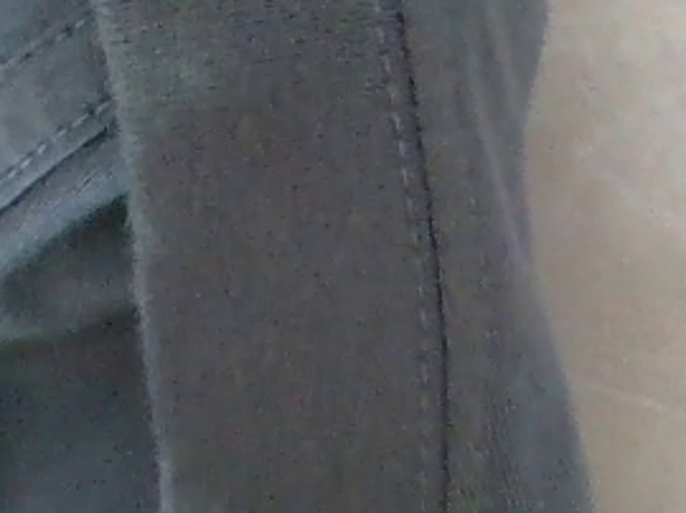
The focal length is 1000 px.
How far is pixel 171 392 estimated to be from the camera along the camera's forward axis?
3.30 inches

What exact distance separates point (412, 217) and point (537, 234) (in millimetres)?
47

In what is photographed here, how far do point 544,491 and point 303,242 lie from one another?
3.4 centimetres

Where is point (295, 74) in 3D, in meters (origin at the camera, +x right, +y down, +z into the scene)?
(-0.004, -0.016, 0.087)

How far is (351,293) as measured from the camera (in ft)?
0.290

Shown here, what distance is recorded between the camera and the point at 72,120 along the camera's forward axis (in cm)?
10.3

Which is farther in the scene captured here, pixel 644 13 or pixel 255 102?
pixel 644 13

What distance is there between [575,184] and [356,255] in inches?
2.04

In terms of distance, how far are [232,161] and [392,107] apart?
15 millimetres

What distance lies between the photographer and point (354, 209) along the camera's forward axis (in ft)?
0.290

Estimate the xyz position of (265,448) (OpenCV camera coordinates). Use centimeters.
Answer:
(-0.7, 1.7, 8.7)

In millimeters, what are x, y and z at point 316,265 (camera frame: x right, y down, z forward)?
(-2, 1, 88)

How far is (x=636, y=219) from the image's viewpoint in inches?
5.13

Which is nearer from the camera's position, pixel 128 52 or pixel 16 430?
pixel 128 52

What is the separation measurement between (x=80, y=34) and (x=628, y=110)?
6.9 centimetres

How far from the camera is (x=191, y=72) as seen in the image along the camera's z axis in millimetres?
84

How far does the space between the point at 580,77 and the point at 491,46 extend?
0.117ft

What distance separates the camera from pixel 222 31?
0.280 feet

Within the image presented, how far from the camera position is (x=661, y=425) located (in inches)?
5.28

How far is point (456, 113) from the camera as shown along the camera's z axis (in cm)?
9.1
